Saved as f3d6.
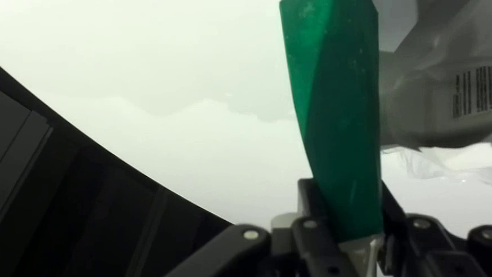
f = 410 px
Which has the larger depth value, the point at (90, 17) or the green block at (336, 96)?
The point at (90, 17), it's more distant.
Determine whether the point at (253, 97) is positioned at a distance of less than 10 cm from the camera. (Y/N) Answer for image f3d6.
N.
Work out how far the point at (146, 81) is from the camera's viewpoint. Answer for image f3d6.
The point at (146, 81) sits about 28.8 cm away.
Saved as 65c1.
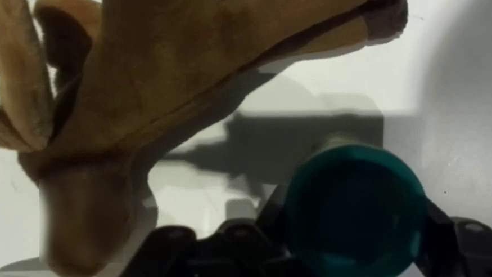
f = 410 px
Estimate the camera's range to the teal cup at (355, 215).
14.6 cm.
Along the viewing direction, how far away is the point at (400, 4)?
That's 16.6 cm.
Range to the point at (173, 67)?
I'd say 14.9 cm.
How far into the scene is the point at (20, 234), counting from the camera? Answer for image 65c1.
About 23.6 cm from the camera.
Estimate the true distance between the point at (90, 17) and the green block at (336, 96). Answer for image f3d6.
My estimate is 17.1 cm.
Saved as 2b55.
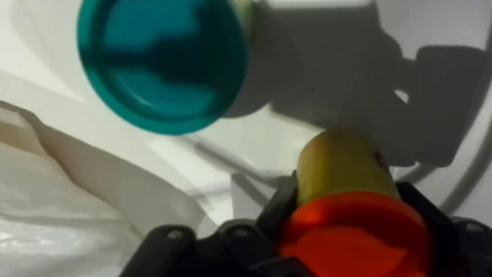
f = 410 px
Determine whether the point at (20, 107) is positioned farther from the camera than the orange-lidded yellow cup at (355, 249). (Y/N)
Y.
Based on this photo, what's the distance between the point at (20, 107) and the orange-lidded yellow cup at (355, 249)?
Around 17.1 cm.
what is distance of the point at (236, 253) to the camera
It's 11.3 cm away.
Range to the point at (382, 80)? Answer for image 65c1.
It's about 19.6 cm away.
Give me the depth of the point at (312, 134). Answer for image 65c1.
Roughly 20.5 cm.
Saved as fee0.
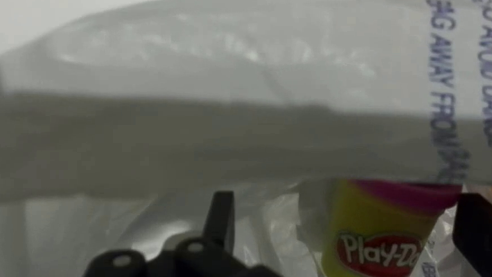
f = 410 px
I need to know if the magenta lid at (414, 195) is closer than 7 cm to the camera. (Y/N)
N.
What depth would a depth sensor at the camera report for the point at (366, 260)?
15.5 cm, roughly.
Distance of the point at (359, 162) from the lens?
8.8 cm, roughly.
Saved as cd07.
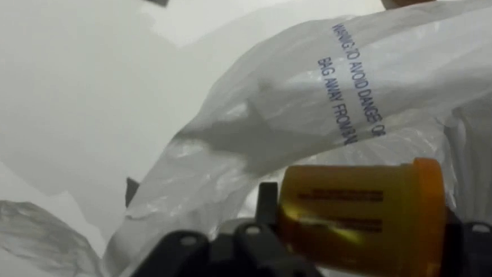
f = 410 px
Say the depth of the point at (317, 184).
The depth is 14.7 cm.
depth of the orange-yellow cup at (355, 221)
It's roughly 13.7 cm from the lens.
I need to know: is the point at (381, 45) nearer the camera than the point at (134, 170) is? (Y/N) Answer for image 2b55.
Y.
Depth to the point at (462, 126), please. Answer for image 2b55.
About 16.5 cm.
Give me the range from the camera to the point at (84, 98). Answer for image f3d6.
Estimated at 33.2 cm.
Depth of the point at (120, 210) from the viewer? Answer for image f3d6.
I'd estimate 224.1 cm.
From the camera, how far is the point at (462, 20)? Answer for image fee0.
I'd say 8.8 cm.
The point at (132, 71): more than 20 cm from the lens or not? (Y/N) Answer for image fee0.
N.
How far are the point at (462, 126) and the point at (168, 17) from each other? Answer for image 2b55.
Around 12.3 cm.
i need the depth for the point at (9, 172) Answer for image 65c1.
The camera is 22.8 cm from the point at (9, 172).
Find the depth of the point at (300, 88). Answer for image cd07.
It's roughly 18.4 cm from the lens.
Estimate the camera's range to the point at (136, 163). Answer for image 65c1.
Roughly 21.9 cm.
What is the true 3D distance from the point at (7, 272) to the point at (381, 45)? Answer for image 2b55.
roughly 15.7 cm
